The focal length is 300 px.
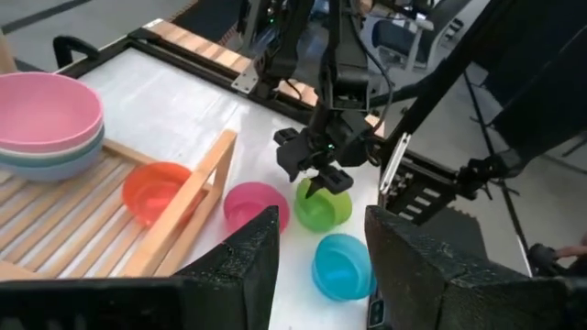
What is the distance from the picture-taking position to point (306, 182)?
61.9cm

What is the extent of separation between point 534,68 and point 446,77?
398.0 centimetres

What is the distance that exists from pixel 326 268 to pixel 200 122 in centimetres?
42.3

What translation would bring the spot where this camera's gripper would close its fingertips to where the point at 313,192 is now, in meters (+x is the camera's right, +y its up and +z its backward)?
(0.023, -0.027, -0.473)

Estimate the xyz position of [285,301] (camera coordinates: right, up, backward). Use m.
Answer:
(-0.018, -0.220, -0.490)

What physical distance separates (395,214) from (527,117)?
3.546 m

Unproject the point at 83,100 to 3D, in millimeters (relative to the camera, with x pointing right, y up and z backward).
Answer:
(-333, 107, -461)

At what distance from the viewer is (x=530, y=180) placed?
314.2cm

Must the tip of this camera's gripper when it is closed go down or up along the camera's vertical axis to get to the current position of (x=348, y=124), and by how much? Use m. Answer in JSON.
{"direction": "up", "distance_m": 0.089}

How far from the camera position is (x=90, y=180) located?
19.68 inches

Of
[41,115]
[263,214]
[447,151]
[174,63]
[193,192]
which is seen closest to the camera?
[263,214]

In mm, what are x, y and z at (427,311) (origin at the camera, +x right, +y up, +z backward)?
(29, -32, -65)

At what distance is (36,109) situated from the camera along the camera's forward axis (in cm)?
44.4

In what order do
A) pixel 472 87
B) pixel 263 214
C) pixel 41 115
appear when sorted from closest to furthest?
1. pixel 263 214
2. pixel 41 115
3. pixel 472 87

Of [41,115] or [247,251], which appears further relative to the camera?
[41,115]

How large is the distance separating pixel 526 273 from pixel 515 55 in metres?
2.974

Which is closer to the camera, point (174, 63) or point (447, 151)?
point (174, 63)

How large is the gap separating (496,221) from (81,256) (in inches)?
113.74

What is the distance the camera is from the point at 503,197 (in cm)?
276.3

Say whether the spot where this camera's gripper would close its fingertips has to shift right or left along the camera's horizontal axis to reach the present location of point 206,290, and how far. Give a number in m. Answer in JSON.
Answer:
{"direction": "left", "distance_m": 0.023}

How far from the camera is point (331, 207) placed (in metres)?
0.619

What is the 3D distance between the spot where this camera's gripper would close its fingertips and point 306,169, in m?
0.413

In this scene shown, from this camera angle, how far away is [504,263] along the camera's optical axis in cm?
218.6

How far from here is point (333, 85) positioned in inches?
18.14

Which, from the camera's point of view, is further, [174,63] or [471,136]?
[471,136]

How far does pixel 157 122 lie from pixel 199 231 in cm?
28.5

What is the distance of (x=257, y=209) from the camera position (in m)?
0.571
